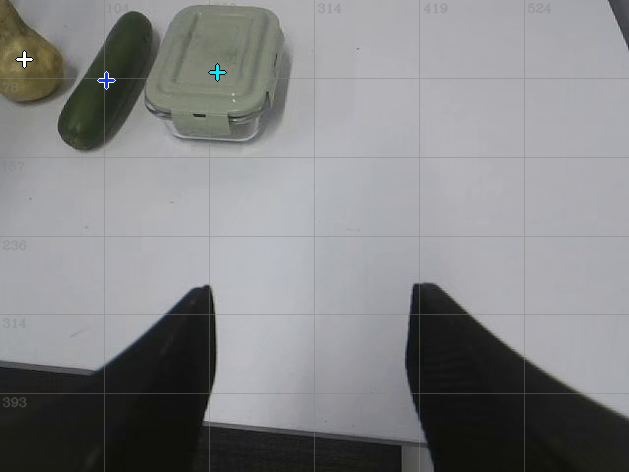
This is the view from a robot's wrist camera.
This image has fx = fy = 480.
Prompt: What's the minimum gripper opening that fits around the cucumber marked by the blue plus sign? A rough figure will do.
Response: Approximately 0.05 m.

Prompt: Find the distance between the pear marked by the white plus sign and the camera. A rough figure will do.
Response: Approximately 0.43 m.

